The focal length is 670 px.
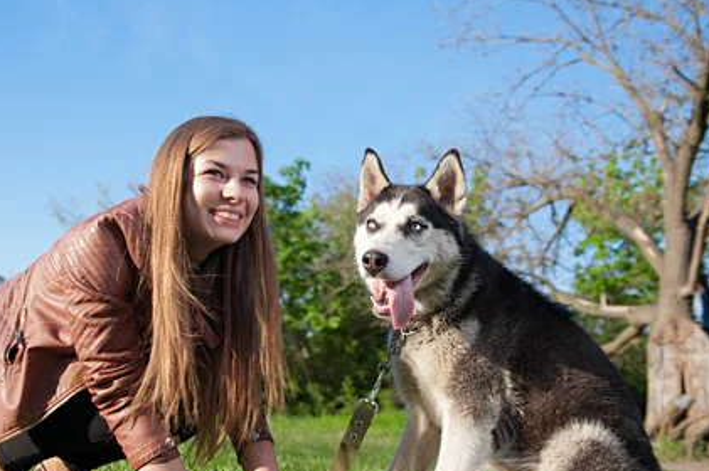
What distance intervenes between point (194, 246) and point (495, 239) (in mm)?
12437

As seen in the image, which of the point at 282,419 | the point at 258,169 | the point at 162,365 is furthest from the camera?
the point at 282,419

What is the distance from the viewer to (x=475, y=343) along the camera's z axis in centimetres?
340

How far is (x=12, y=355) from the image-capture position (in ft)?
9.44

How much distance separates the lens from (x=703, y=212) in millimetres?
13780

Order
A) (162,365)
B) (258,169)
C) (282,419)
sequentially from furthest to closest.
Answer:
(282,419)
(258,169)
(162,365)

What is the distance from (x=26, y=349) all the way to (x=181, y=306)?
2.34 feet

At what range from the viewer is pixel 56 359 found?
9.57 feet

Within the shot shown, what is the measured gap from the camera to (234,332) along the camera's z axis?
332 centimetres

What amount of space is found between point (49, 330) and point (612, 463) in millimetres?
2571

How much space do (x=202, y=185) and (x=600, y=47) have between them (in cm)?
1320

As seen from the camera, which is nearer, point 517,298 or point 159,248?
point 159,248

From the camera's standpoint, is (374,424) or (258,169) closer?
(258,169)

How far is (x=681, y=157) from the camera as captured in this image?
45.6ft

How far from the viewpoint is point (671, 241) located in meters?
14.0

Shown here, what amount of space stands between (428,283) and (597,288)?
56.0 ft

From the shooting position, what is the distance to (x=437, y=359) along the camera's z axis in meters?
3.36

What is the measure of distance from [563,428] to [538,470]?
0.23 meters

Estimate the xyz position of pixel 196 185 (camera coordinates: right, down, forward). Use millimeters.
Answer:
(-720, -225, 3003)

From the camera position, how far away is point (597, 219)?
667 inches

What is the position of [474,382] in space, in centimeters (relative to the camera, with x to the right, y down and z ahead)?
(58, 72, 326)

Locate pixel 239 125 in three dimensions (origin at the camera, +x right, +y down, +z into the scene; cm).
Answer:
(-54, -52, 316)
